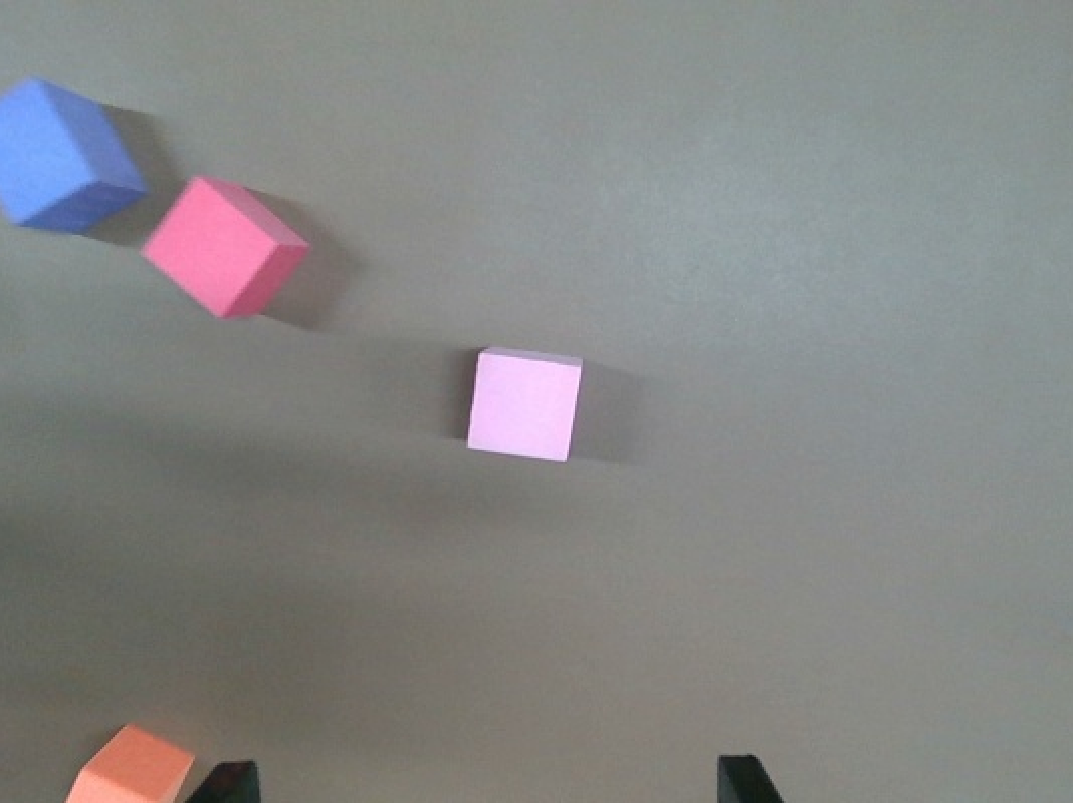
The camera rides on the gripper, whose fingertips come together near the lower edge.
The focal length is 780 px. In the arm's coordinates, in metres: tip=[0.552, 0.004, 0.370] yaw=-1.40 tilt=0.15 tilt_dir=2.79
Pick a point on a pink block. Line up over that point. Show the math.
Pink block: pixel (220, 241)
Going straight down, the gripper lands at: (560, 453)
Error right in the picture ≈ -0.198 m
Error up in the picture ≈ 0.128 m
Picture right, in the arm's axes = (cos(yaw), sin(yaw)) = (cos(-1.40), sin(-1.40)) = (0.170, -0.985)
Picture up, in the arm's axes = (-sin(yaw), cos(yaw)) = (0.985, 0.170)
Move = error right × picture right + error up × picture up = -0.198 × (0.170, -0.985) + 0.128 × (0.985, 0.170) = (0.092, 0.217) m
Target = tip + move = (0.552, 0.004) + (0.092, 0.217) = (0.644, 0.221) m
Distance to move = √(0.092² + 0.217²) = 0.236 m
Already lined up (within 0.02 m)? 0.236 ≥ 0.02, so no
